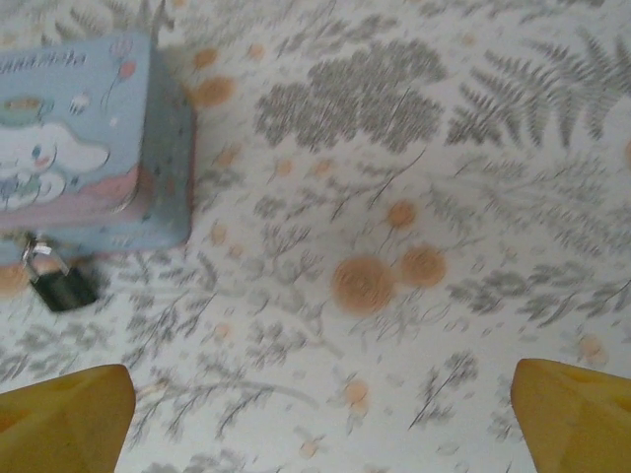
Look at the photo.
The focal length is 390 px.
The side offset from the fingertips to the padlock at (62, 286) works out to 168 mm left.
Looking down the gripper's axis, the fingertips are behind the padlock at (62, 286) by 144 mm.
